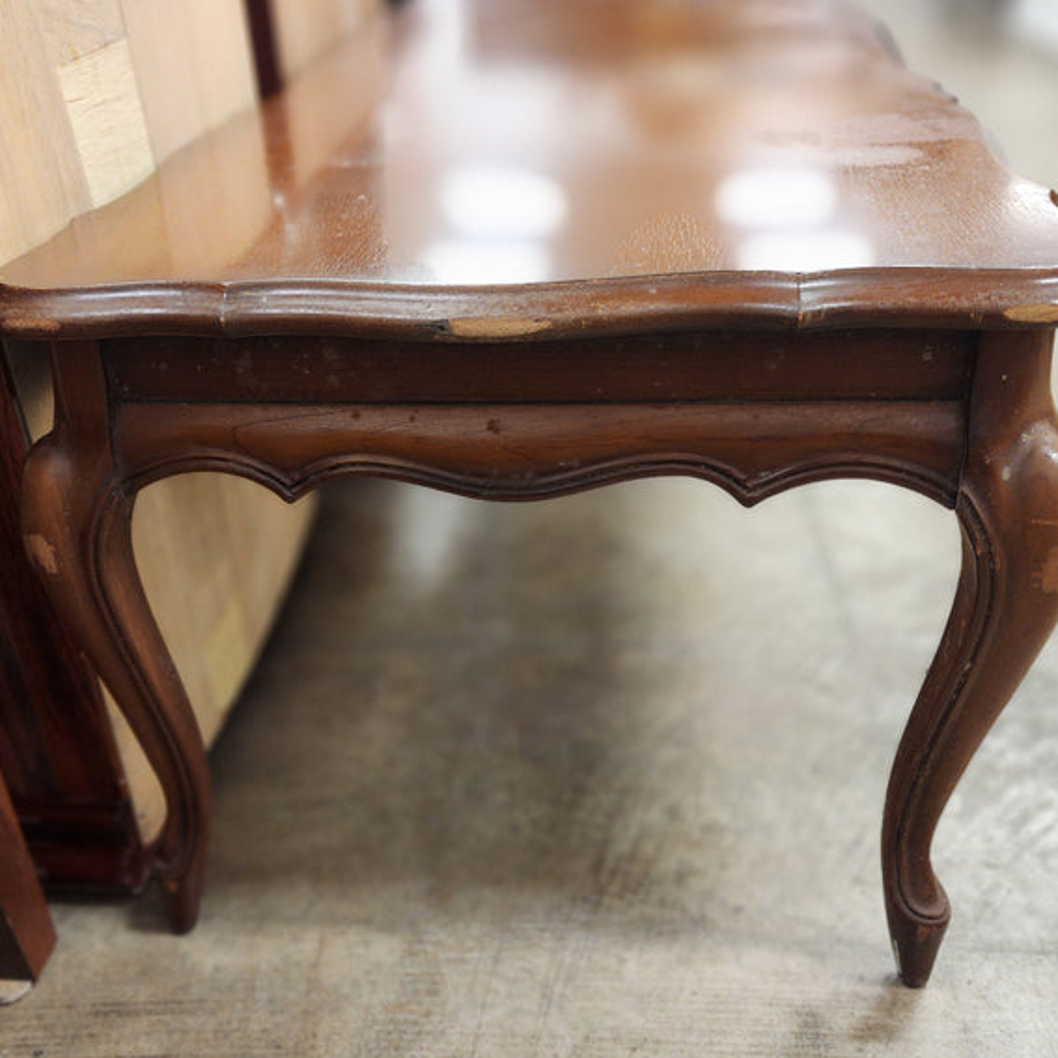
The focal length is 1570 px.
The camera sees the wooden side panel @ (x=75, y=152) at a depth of 35.3 in.
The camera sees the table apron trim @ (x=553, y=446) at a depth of 30.9 in.
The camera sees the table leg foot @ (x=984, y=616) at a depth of 31.2 in.
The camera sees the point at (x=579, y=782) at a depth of 45.1 in.
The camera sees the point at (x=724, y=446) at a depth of 30.6 in.
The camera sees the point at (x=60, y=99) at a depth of 34.7 in.
